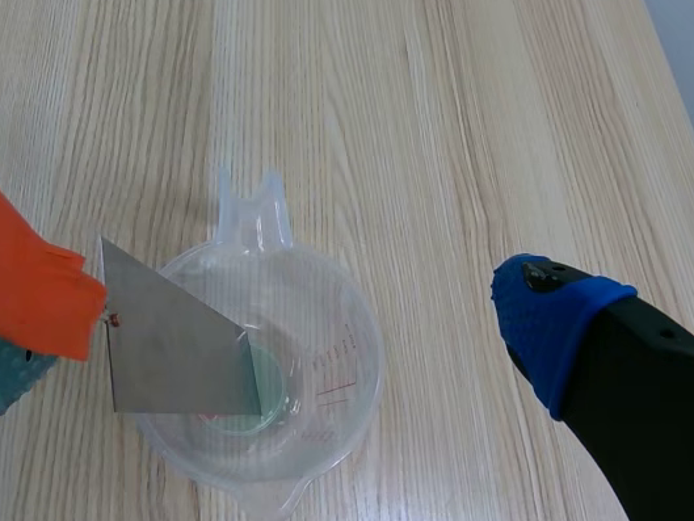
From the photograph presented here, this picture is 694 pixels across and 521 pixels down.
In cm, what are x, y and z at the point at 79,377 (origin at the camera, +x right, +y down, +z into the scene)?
(-12.7, 5.6, 23.9)

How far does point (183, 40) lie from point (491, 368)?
0.918 ft

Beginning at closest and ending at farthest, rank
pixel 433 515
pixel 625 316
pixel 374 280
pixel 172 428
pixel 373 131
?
pixel 625 316
pixel 172 428
pixel 433 515
pixel 374 280
pixel 373 131

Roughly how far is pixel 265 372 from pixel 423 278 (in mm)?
110

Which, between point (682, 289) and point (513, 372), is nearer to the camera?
point (513, 372)

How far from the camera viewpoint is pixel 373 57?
364mm

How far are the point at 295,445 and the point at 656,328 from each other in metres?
0.209

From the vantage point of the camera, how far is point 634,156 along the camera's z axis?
40.3cm

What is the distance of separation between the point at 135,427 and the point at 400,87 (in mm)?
272

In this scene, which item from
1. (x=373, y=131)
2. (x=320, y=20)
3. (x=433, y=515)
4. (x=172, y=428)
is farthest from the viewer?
(x=320, y=20)

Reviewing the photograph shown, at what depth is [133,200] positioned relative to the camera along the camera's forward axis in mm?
277

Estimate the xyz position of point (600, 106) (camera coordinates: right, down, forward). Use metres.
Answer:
(0.202, -0.123, 0.412)

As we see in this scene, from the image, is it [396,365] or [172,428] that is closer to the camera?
[172,428]

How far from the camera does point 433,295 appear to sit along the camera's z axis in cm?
30.9

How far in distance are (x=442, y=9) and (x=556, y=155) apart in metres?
0.145

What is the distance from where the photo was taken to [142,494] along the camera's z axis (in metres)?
0.229

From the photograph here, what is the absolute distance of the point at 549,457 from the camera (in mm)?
293

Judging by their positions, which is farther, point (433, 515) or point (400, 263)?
point (400, 263)

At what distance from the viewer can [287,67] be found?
339mm

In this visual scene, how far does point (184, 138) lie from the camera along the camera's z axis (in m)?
0.300

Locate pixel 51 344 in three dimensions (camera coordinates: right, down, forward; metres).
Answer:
(-0.054, 0.015, 0.091)

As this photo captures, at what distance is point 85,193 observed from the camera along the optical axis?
0.271m

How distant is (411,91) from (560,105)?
126 millimetres
